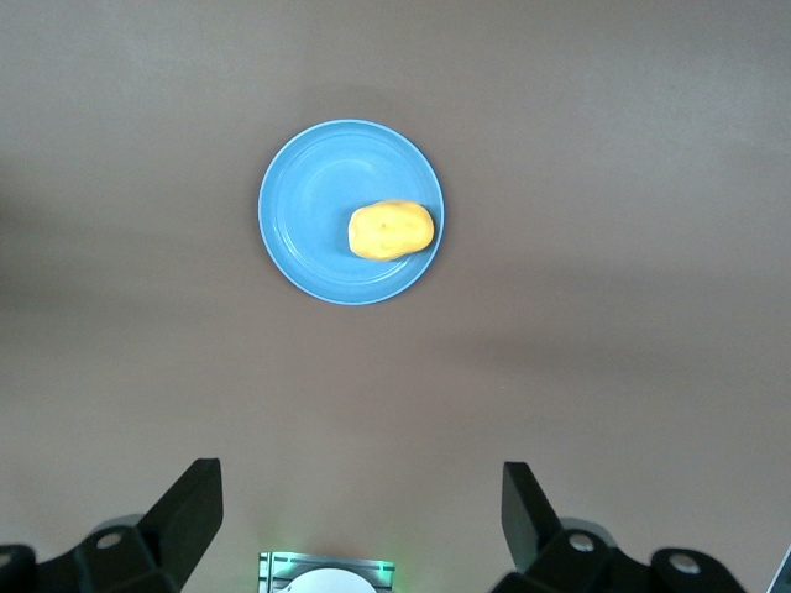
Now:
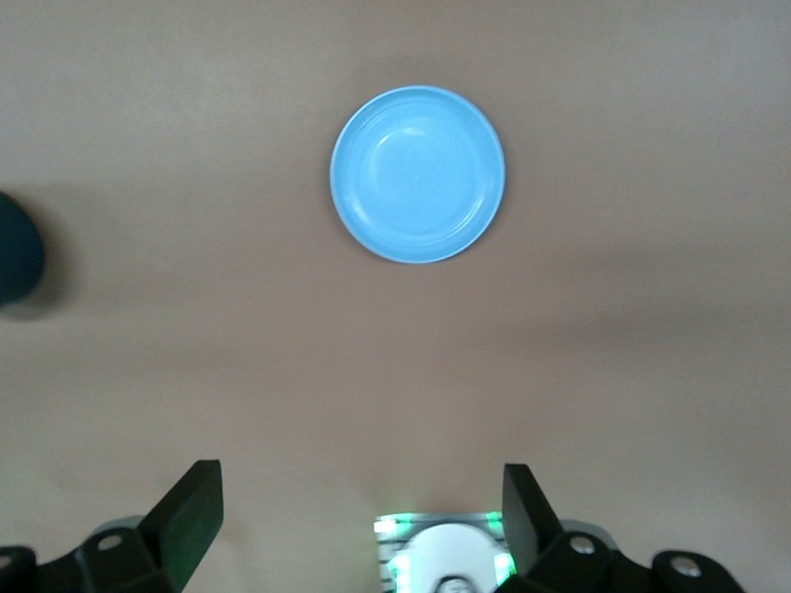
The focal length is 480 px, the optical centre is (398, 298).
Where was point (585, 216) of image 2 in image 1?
[517, 283]
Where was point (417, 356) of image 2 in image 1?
[325, 395]
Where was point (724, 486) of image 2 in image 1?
hidden
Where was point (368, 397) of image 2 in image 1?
[268, 430]
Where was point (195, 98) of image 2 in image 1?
[118, 80]
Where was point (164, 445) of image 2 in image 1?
[27, 452]
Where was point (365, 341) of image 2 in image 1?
[272, 372]
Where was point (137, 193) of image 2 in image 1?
[33, 171]
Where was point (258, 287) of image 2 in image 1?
[162, 298]
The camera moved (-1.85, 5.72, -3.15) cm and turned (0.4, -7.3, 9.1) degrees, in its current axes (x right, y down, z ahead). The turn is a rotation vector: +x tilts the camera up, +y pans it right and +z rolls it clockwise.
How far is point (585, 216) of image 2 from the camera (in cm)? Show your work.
Same point in image 1: (517, 283)
Lens distortion: small
Corrected for the turn = (517, 283) rotated by (-0.4, 7.3, -9.1) degrees = (580, 261)
Parallax in y = 261 - 216 = 45 px
Pixels from centre = 261 - 298 = -37 px
Depth = (focal length · move down - pixels from centre · move ahead) / parallax = (480 · 5.72 - (-37) · (-3.15)) / 45 = (2745.6 - 116.55) / 45 = 2629.05 / 45 = 58.4 cm
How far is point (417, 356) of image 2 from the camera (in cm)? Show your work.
Same point in image 1: (325, 395)
Lens distortion: small
Corrected for the turn = (325, 395) rotated by (-0.4, 7.3, -9.1) degrees = (403, 403)
Parallax in y = 403 - 356 = 47 px
Pixels from centre = 403 - 298 = 105 px
Depth = (focal length · move down - pixels from centre · move ahead) / parallax = (480 · 5.72 - 105 · (-3.15)) / 47 = (2745.6 - (-330.75)) / 47 = 3076.35 / 47 = 65.5 cm
